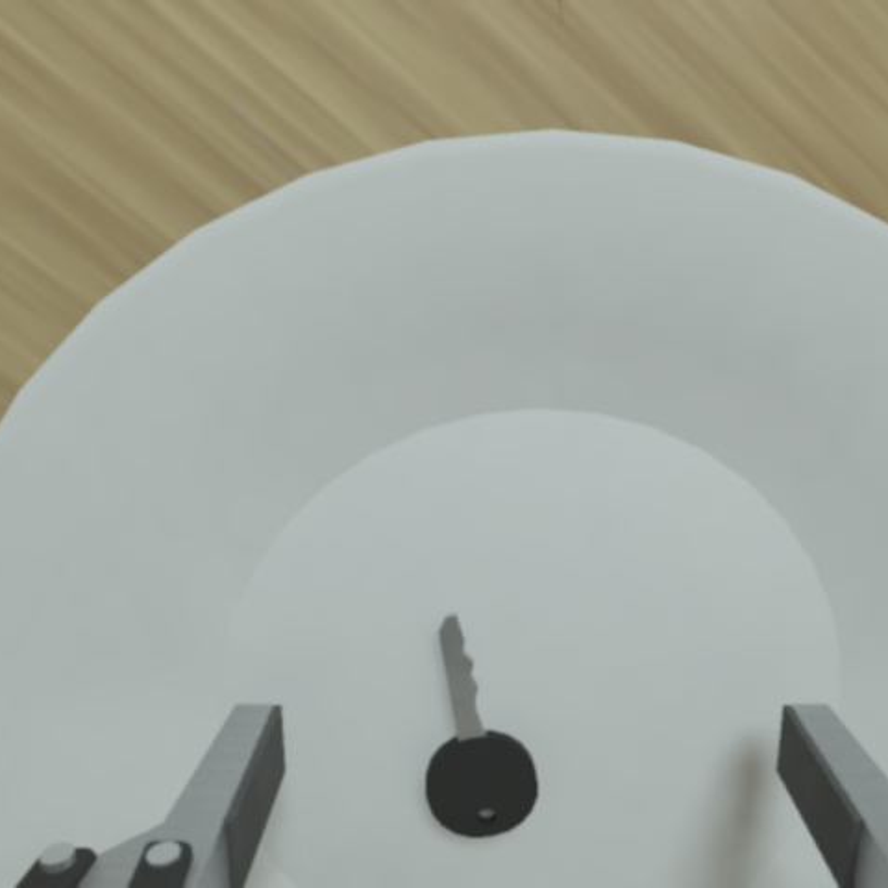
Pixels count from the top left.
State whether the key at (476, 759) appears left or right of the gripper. left
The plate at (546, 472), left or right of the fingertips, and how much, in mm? 3 mm to the right
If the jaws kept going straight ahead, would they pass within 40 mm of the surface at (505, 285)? no
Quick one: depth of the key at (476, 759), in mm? about 183 mm
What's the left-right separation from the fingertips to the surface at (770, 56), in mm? 44 mm to the right
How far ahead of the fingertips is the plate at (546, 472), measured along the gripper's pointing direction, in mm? about 17 mm
